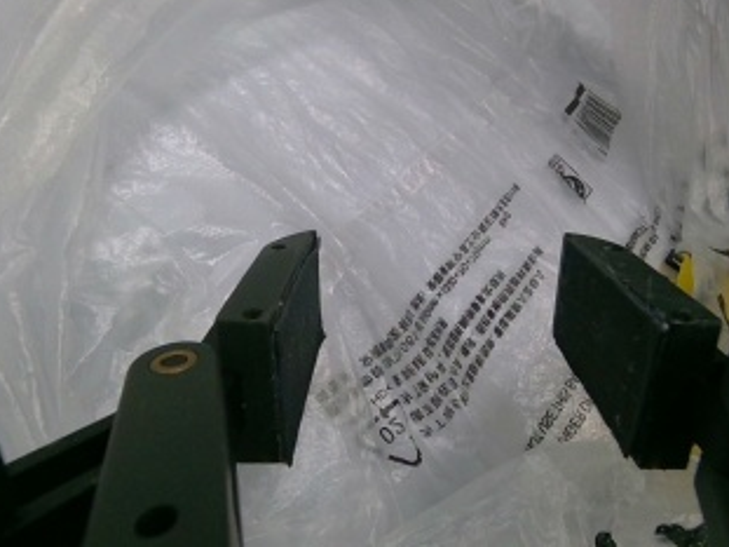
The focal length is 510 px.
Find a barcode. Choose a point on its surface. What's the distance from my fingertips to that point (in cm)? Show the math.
Where the fingertips would meet: at (435, 294), depth ≈ 11.2 cm
Barcode: at (594, 116), depth ≈ 22.6 cm
Ahead = object depth - fingertip depth = 22.6 - 11.2 = 11.4 cm
Right of the fingertips ≈ 8.2 cm
Down from the fingertips ≈ -7.3 cm
Total distance = √(ahead² + right² + down²) = √(11.4² + 8.2² + (-7.3)²) = 15.8 cm
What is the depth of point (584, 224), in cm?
19.3
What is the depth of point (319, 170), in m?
0.155
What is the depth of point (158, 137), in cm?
13.7
